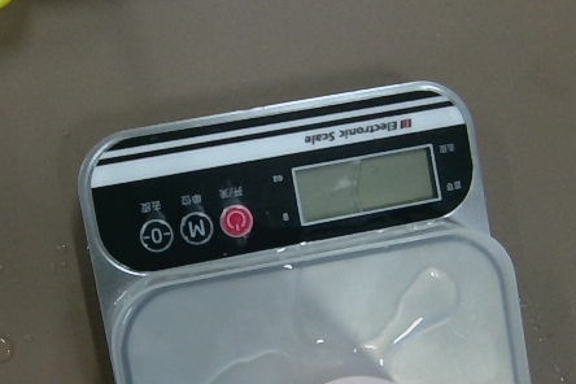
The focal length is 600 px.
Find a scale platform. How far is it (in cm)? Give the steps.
Pixel: (286, 248)
Edge pixels: (109, 345), (512, 269)
Span in pixels = √((512 - 109)² + (345 - 269)²) = 410 px
True span ≈ 14.2 cm
Depth = focal length · true span / span in pixels = 600 · 14.2 / 410 = 20.8 cm
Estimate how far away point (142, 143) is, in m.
0.21
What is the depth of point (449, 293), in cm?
21.2
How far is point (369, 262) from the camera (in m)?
0.21
